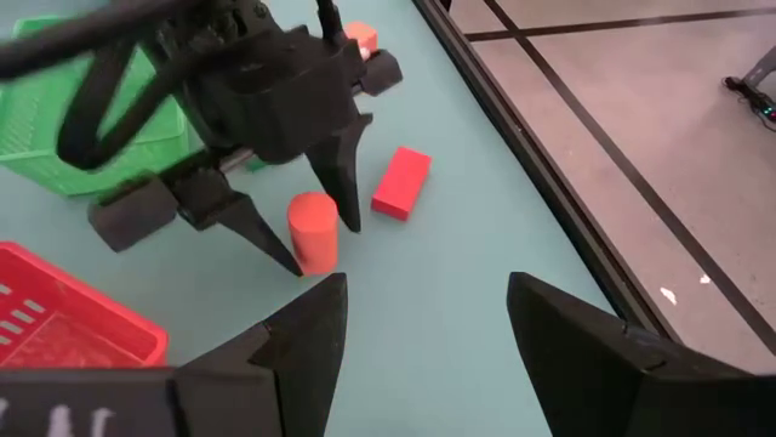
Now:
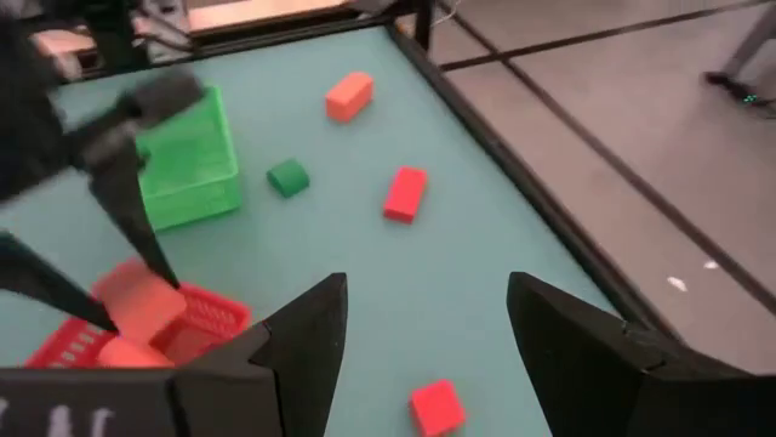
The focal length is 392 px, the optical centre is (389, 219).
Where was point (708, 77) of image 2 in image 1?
[727, 82]
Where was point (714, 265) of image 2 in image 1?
[708, 280]
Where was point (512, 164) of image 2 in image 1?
[538, 160]
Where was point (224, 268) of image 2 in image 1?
[159, 257]
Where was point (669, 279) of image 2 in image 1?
[662, 290]
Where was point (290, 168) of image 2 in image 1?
hidden
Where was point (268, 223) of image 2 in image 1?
hidden
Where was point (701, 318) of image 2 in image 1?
[687, 332]
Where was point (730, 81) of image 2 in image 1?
[750, 90]
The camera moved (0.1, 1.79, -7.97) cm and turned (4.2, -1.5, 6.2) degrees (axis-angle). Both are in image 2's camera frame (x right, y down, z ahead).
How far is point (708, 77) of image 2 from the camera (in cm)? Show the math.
In image 1: (727, 82)
Lens distortion: small
Corrected for the turn = (727, 82) rotated by (-4.2, 1.5, -6.2) degrees = (721, 75)
Shift in x = 721 − 708 = 13 px
Pixels from centre = 721 − 389 = 332 px
Depth = (focal length × move right − pixels from centre × move ahead) ÷ shift = (392 × 0.1 − 332 × (-7.97)) ÷ 13 = (39.2 − (-2646.04)) ÷ 13 = 2685.24 ÷ 13 = 206.6 cm
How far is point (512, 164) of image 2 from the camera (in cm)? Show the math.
In image 1: (538, 160)
Lens distortion: small
Corrected for the turn = (538, 160) rotated by (-4.2, 1.5, -6.2) degrees = (543, 172)
Shift in x = 543 − 512 = 31 px
Pixels from centre = 543 − 389 = 154 px
Depth = (focal length × move right − pixels from centre × move ahead) ÷ shift = (392 × 0.1 − 154 × (-7.97)) ÷ 31 = (39.2 − (-1227.38)) ÷ 31 = 1266.58 ÷ 31 = 40.9 cm
